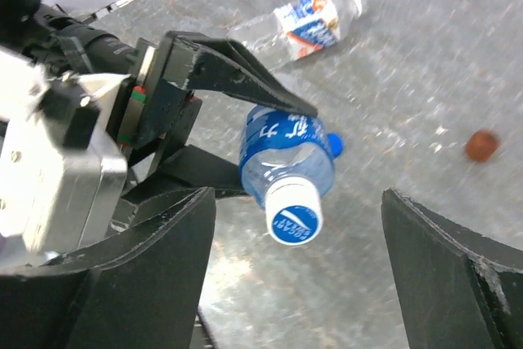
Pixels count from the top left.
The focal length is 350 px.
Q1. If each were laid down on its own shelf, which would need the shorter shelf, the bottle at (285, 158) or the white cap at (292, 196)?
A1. The white cap

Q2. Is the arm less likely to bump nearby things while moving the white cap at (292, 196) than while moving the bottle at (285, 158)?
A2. Yes

